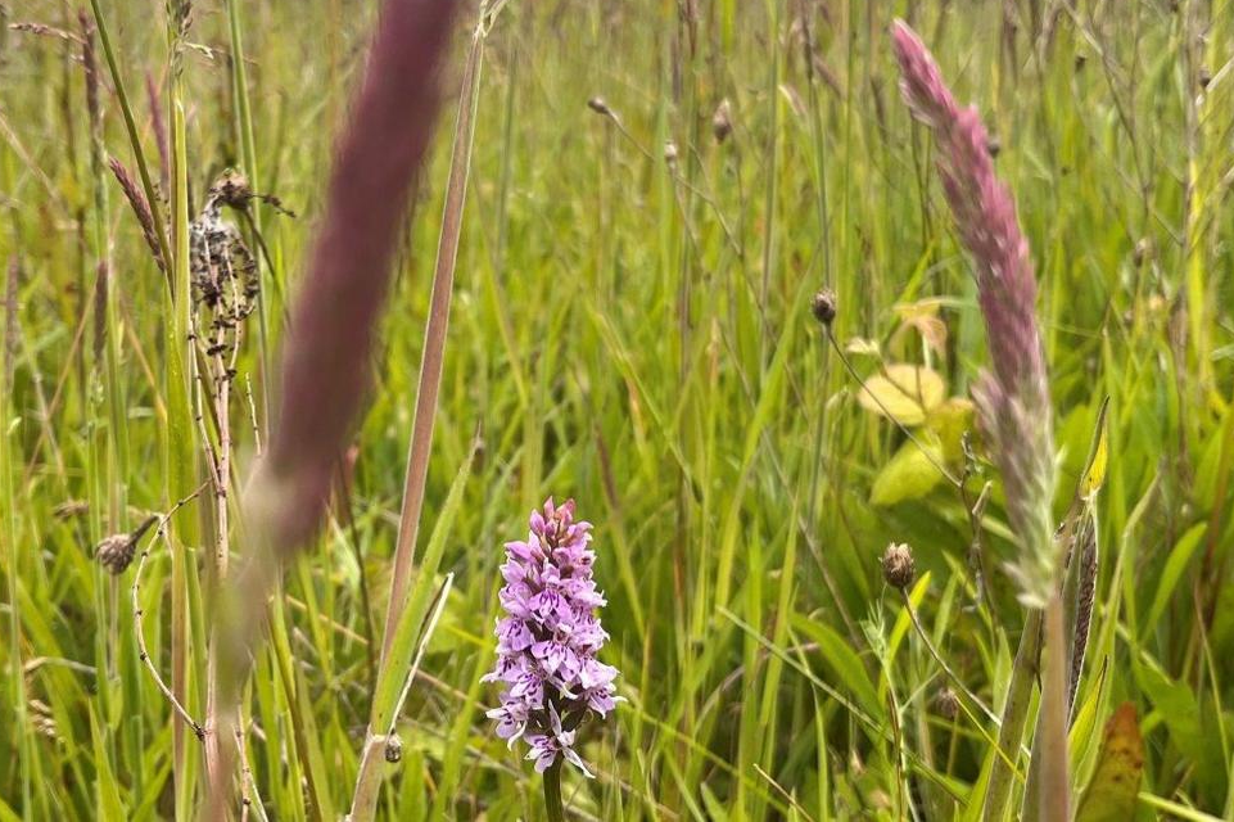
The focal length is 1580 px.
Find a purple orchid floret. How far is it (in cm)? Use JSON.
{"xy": [551, 641], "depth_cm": 43.5}
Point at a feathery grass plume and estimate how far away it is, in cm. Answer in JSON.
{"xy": [1006, 385], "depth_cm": 21.0}
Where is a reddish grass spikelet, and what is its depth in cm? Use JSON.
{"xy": [370, 194], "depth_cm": 13.4}
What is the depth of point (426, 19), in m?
0.135
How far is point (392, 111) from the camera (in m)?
0.134
